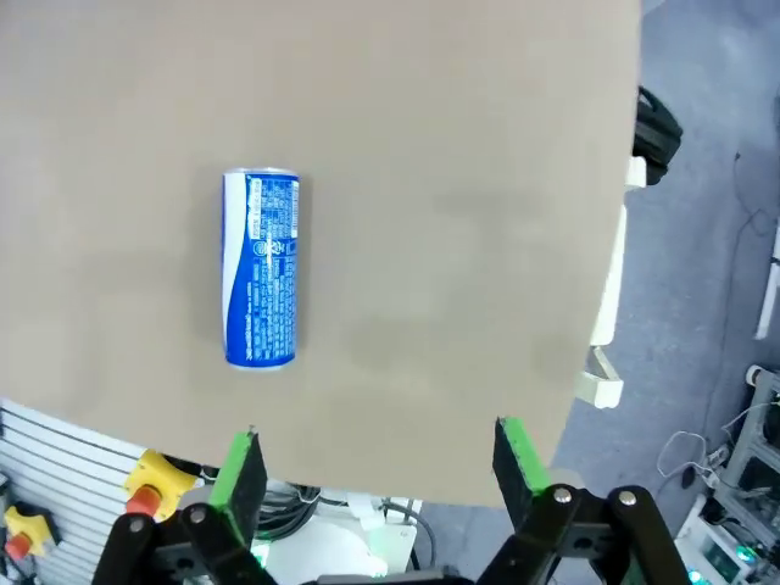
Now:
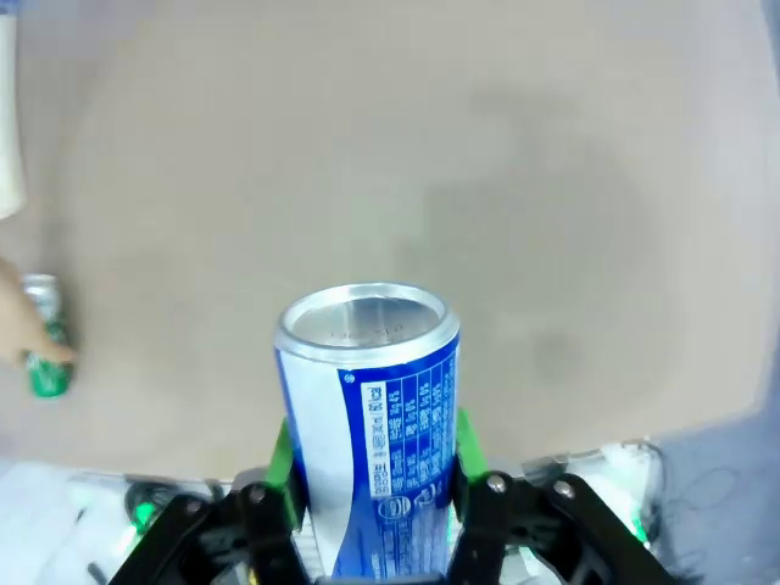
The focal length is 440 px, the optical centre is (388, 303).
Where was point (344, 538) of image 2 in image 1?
moved
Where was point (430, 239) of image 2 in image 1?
[185, 196]
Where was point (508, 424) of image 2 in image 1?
[220, 421]
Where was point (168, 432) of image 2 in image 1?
out of view
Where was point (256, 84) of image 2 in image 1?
[110, 16]
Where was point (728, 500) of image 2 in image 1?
out of view
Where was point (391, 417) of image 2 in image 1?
moved
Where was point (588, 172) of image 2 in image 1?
[364, 174]
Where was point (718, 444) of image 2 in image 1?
hidden
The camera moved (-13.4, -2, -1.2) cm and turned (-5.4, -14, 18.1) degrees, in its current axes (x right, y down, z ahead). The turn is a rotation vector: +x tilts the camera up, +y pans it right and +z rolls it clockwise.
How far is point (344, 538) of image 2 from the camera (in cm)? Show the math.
In image 1: it moved, so can't triangulate
Depth ≈ 11.3 cm
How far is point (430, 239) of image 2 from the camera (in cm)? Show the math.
In image 1: (185, 196)
Lens distortion: too large to triangulate
Depth ≈ 34.0 cm
